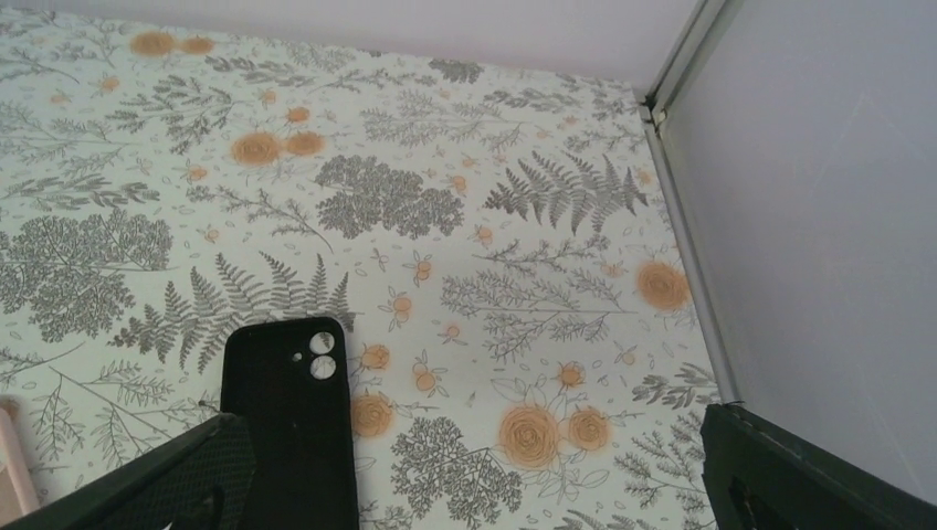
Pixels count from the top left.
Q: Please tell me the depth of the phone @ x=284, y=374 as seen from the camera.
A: The camera sees the phone @ x=284, y=374 at a depth of 30.9 centimeters.
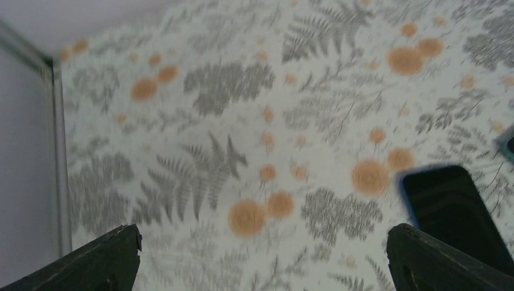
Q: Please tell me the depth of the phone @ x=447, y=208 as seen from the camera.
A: The camera sees the phone @ x=447, y=208 at a depth of 26.5 centimeters.
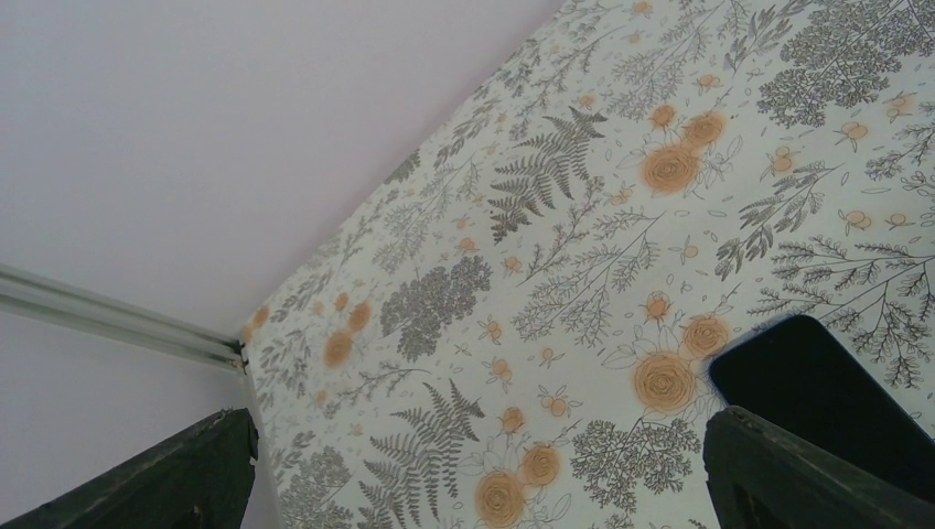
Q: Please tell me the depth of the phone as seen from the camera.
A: The camera sees the phone at a depth of 28.0 centimeters.
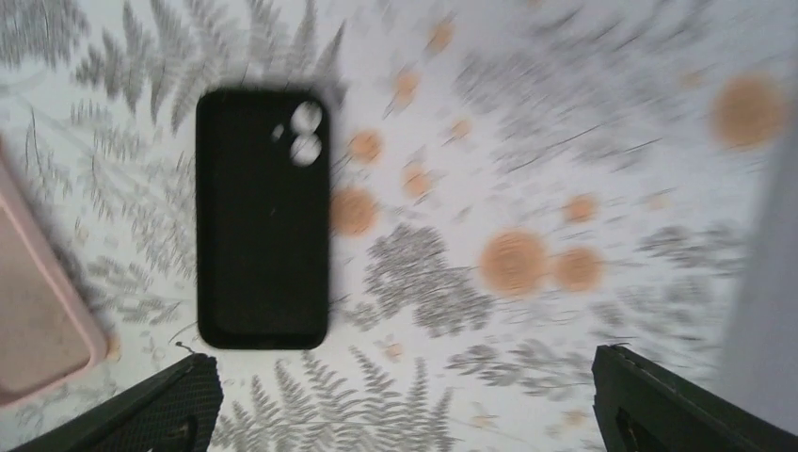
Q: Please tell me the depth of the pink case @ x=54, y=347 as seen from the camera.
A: The camera sees the pink case at a depth of 23.9 centimeters.
